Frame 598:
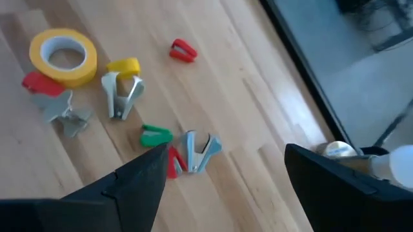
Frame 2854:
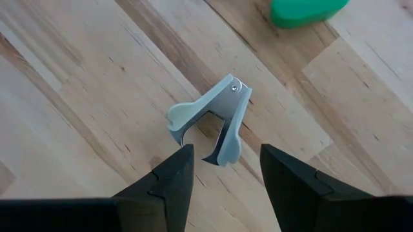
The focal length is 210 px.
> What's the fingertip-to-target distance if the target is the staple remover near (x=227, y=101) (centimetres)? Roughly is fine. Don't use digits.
three centimetres
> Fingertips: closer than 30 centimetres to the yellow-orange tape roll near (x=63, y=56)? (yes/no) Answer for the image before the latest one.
yes
